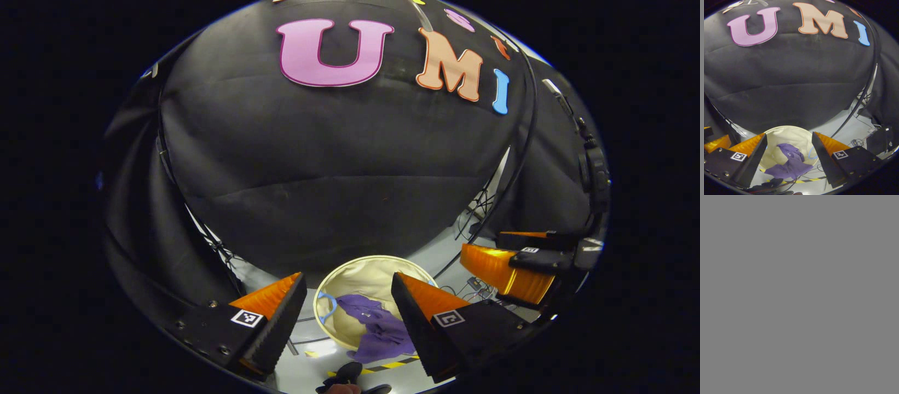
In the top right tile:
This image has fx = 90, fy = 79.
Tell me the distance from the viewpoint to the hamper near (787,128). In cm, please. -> 46.0 cm or so.
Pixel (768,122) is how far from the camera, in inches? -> Close to 27.2 in.
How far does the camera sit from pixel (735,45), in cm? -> Depth: 27.8 cm.
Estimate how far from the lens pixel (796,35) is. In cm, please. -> It's about 34.2 cm away.
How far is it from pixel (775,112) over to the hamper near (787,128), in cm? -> Estimated: 23.0 cm.
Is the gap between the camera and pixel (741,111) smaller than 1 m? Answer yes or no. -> Yes.
